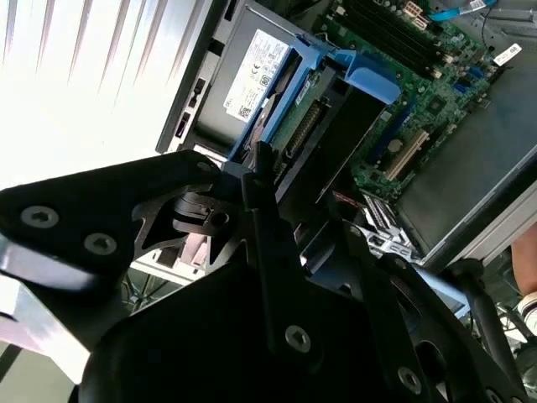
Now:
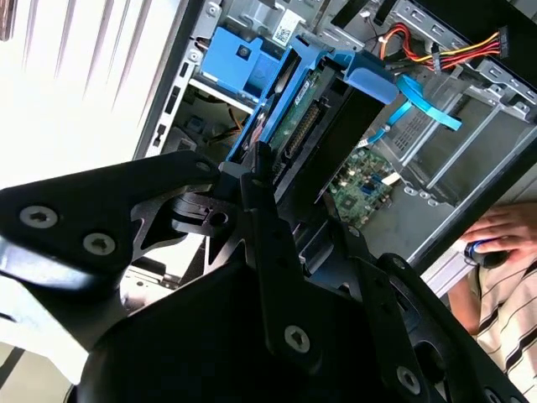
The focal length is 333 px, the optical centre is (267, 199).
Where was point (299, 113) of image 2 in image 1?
moved
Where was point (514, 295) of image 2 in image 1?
out of view
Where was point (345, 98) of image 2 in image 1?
moved
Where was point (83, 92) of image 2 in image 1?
out of view
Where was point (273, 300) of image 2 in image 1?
on the gripper
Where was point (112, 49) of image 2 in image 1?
out of view
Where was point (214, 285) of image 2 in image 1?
on the gripper
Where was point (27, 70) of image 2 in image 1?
out of view
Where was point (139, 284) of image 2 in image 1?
hidden
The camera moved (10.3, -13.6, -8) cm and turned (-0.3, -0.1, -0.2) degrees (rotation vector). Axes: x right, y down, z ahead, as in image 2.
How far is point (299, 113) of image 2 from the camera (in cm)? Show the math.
In image 1: it moved, so can't triangulate
Depth ≈ 14.6 cm
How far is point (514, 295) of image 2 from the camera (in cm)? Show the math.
In image 1: out of view, so can't triangulate
Depth ≈ 70.0 cm
